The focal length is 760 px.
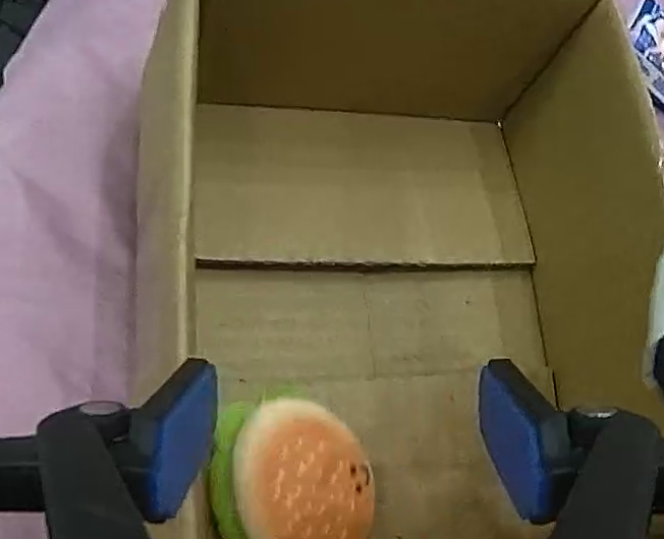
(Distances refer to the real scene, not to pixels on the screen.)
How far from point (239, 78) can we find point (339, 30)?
45mm

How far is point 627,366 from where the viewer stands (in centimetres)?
24.7

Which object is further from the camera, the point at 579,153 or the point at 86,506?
the point at 579,153

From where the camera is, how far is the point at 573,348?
0.912 feet

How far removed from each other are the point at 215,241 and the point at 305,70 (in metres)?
0.074

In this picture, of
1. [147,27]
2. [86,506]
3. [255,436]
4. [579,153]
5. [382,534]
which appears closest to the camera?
[86,506]

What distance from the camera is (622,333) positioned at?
0.818 ft

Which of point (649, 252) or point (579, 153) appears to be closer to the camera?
point (649, 252)

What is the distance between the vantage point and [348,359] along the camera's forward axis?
27.7cm

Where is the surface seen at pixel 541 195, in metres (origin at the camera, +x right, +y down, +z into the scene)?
(0.086, -0.029, 0.301)

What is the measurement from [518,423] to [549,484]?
0.052 feet

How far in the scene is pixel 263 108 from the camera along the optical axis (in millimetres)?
303

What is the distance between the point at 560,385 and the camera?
0.939 feet

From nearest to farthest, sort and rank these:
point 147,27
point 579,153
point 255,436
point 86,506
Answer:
1. point 86,506
2. point 255,436
3. point 579,153
4. point 147,27

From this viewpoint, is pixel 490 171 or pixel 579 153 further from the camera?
pixel 490 171

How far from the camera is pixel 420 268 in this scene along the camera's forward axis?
0.298 meters

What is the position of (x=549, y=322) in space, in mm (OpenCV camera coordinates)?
(87, 22, 296)

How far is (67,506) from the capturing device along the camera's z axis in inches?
3.06

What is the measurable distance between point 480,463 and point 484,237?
0.093m

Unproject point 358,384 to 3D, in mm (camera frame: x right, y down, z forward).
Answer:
(10, 42, 274)

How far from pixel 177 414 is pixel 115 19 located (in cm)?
23.7

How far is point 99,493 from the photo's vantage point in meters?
0.081

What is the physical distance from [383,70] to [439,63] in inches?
0.88
